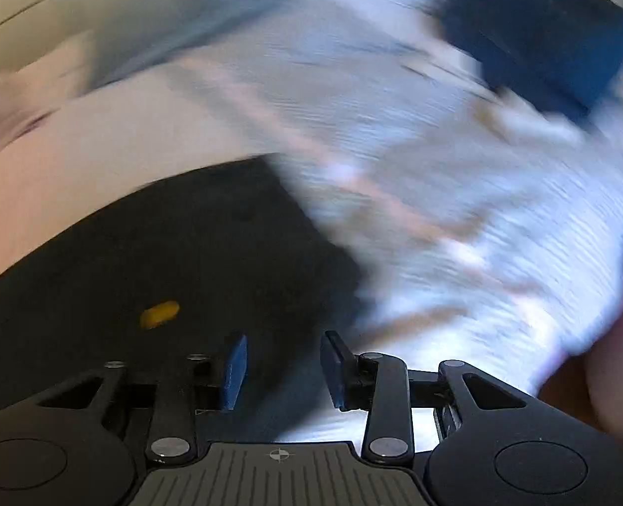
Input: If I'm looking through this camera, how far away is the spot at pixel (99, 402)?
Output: approx. 6.5 cm
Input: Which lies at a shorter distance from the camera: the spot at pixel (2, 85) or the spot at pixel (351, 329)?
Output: the spot at pixel (351, 329)
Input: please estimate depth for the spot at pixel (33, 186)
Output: approx. 43.8 cm
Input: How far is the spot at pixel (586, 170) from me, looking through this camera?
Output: approx. 28.3 cm
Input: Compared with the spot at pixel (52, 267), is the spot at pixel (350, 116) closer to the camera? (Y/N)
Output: N
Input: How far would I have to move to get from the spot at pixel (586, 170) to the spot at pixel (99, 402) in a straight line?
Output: approx. 40.1 cm
